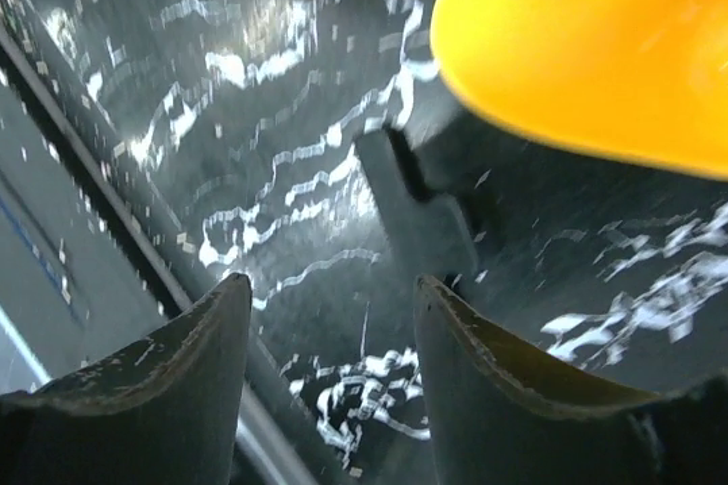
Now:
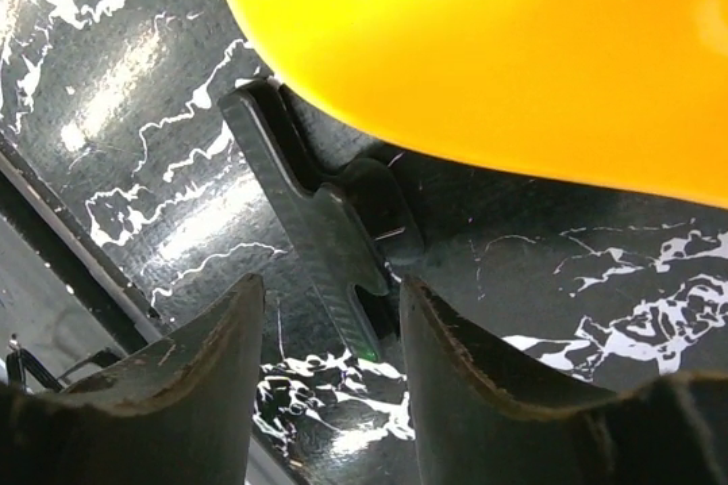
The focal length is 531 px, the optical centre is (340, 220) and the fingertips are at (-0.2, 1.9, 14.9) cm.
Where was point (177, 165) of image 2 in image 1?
[300, 189]
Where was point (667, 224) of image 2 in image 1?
[678, 215]
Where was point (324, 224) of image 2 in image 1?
[425, 230]
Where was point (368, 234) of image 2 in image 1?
[463, 231]
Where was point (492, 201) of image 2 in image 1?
[553, 207]
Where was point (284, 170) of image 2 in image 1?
[403, 185]
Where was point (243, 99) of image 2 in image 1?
[379, 133]
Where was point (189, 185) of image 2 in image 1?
[307, 203]
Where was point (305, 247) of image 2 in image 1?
[404, 251]
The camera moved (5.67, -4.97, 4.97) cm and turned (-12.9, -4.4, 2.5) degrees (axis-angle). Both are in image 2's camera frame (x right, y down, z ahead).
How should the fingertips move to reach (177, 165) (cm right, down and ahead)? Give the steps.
Same point in image 1: (300, 189)
Lens distortion: small
Without the rotation = (300, 189) rotated by (12.9, 4.4, -2.5) degrees = (336, 67)
Disparity in x = 336 - 177 = 159 px
Pixels from centre = 336 - 340 = -4 px
Depth = (focal length × move right - pixels from centre × move ahead) / disparity = (531 × 5.67 - (-4) × 4.97) / 159 = (3010.77 - (-19.88)) / 159 = 3030.65 / 159 = 19.1 cm
Right of the camera = (x - centre x) × depth / focal length = (177 - 340) × 19.1 / 531 = -5.9 cm
Down from the camera = (y - centre y) × depth / focal length = (165 - 220) × 19.1 / 531 = -2.0 cm
Offset = (right, down, depth) - fingertips = (-5.9, -2.0, 19.1) - (-0.2, 1.9, 14.9) = (-5.7, -3.9, 4.2) cm
Is that point where the fingertips would close? no
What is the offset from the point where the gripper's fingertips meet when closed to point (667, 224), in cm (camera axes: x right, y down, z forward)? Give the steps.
Same point in image 1: (678, 215)
Lens distortion: small
Without the rotation = (678, 215) rotated by (12.9, 4.4, -2.5) degrees = (748, 72)
Disparity in y = 72 - 224 = -152 px
Pixels from centre = 72 - 220 = -148 px
Depth = (focal length × move down - pixels from centre × move ahead) / disparity = (531 × (-4.97) - (-148) × 4.97) / (-152) = (-2639.07 - (-735.56)) / (-152) = -1903.51 / (-152) = 12.5 cm
Right of the camera = (x - centre x) × depth / focal length = (667 - 340) × 12.5 / 531 = 7.7 cm
Down from the camera = (y - centre y) × depth / focal length = (224 - 220) × 12.5 / 531 = 0.1 cm
Offset = (right, down, depth) - fingertips = (7.7, 0.1, 12.5) - (-0.2, 1.9, 14.9) = (7.9, -1.8, -2.4) cm
Is that point where the fingertips would close? no
